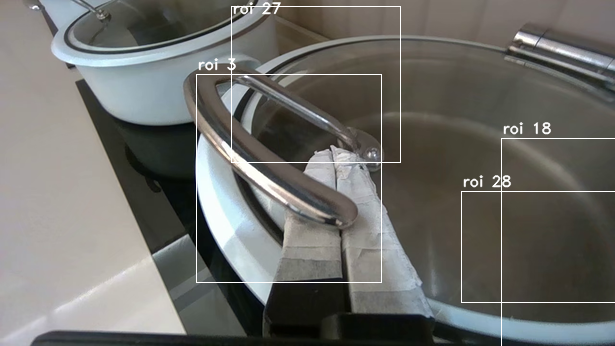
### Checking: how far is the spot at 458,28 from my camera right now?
It's about 37.6 cm away.

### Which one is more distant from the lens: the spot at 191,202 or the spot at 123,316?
My answer is the spot at 191,202.

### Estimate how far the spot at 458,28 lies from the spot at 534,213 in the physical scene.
24.2 cm

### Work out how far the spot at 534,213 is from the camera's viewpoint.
The camera is 26.2 cm from the spot at 534,213.

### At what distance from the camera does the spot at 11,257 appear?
Depth: 32.6 cm.

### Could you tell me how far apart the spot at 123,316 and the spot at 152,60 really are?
Close to 29.1 cm.

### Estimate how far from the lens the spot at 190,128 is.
Around 46.6 cm.

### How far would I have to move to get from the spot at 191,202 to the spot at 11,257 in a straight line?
Around 19.4 cm, point to point.

